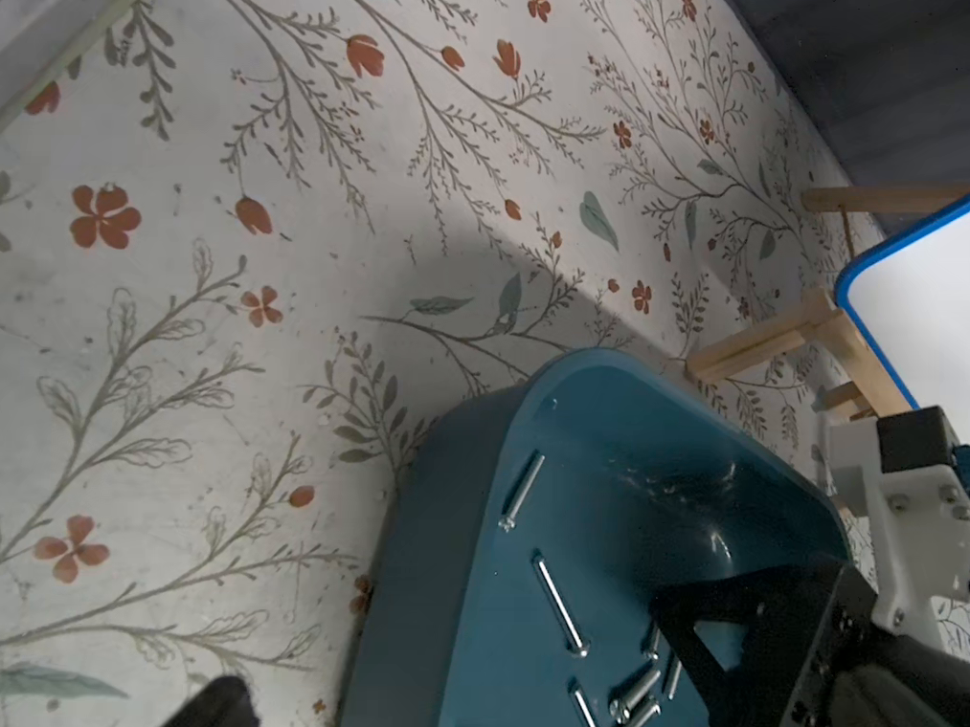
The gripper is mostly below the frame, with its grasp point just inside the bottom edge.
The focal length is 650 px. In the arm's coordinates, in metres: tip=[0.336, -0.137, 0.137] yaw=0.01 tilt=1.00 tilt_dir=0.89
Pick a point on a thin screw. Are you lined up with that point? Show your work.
Thin screw: at (575, 642)
Where the gripper would land if lowered vertically: (236, 615)
Gap right in the image ≈ 0.131 m
Gap up in the image ≈ -0.022 m
Image right, in the arm's axes = (cos(yaw), sin(yaw)) = (cos(0.01), sin(0.01)) = (1.000, 0.010)
Image up, in the arm's axes = (-sin(yaw), cos(yaw)) = (-0.010, 1.000)
Move = gap right × image right + gap up × image up = 0.131 × (1.000, 0.010) + (-0.022) × (-0.010, 1.000) = (0.131, -0.021) m
Target = tip + move = (0.336, -0.137) + (0.131, -0.021) = (0.467, -0.158) m
Length of the move = √(0.131² + (-0.021)²) = 0.133 m
Lined up (within 0.02 m)? 0.133 ≥ 0.02, so no
